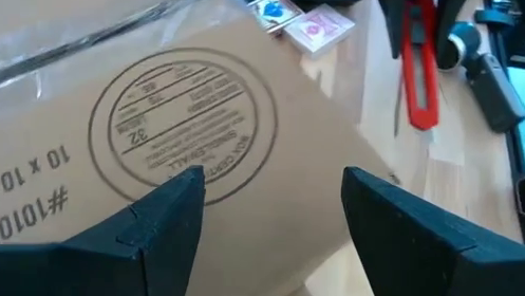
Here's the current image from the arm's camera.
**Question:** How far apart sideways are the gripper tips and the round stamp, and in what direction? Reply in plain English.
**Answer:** Estimate: 37 millimeters to the left.

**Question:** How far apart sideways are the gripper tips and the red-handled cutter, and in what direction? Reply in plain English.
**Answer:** Estimate: 151 millimeters to the right.

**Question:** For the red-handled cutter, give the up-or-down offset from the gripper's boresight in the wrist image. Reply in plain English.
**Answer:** 2 millimeters up in the tool frame.

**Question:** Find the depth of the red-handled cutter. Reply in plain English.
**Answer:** Maybe 311 millimeters.

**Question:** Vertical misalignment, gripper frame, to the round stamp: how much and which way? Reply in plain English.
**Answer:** About 7 millimeters up.

